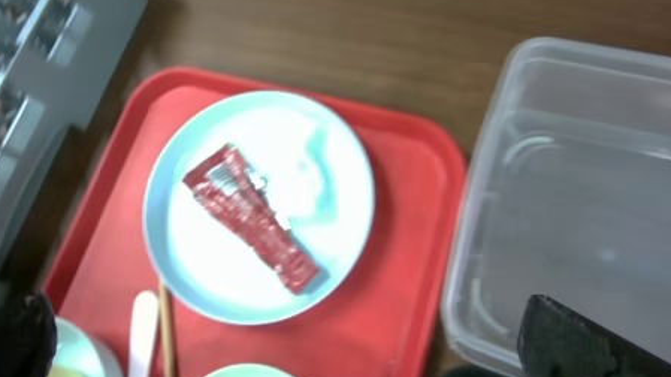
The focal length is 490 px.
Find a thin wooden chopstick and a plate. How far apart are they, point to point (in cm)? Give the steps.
Thin wooden chopstick: pixel (163, 290), depth ≈ 38.0 cm
Plate: pixel (296, 141), depth ≈ 39.8 cm
Offset in the image plane ≈ 15.7 cm
Depth offset = 39.8 − 38.0 = 1.8 cm
Straight-line distance = √(offset in the image plane² + depth offset²) = √(15.7² + 1.8²) = 15.8 cm
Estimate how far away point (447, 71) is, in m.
0.402
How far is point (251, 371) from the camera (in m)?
0.308
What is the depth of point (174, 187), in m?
0.409
